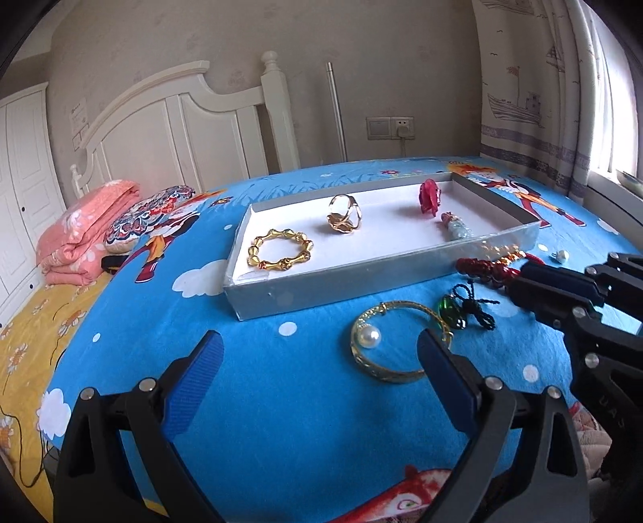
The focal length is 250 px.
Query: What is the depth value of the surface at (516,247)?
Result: Close to 17.9 cm.
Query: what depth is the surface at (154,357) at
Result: Around 15.2 cm.
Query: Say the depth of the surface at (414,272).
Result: That's 17.4 cm.
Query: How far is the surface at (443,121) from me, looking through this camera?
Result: Maybe 72.6 cm.
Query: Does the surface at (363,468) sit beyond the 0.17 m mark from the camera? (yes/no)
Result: No
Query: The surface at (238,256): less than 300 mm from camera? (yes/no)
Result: Yes
